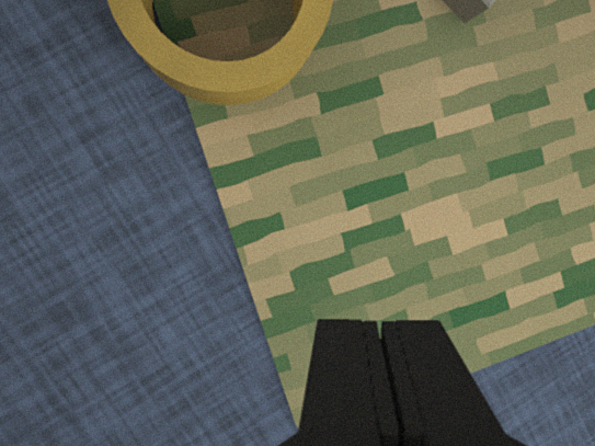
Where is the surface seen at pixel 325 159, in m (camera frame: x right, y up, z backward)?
(0.017, 0.037, -0.287)

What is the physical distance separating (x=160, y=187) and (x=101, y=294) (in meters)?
0.068

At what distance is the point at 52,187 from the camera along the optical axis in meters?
0.273

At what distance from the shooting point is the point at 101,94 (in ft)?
0.890

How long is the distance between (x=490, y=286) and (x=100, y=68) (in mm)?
262

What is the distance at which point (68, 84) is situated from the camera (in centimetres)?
26.9

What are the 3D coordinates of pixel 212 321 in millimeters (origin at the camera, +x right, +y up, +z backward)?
(-50, -57, -292)

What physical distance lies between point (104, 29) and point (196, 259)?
0.134 meters

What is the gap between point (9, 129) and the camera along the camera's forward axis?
267mm

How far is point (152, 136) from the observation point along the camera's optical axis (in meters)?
0.277

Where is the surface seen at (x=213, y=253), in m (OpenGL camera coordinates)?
(-0.048, -0.018, -0.288)

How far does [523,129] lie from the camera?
0.301 meters

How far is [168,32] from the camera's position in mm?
269

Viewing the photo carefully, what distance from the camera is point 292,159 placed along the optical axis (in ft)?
0.935

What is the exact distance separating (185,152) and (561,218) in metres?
0.236

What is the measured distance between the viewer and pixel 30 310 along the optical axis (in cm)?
27.9
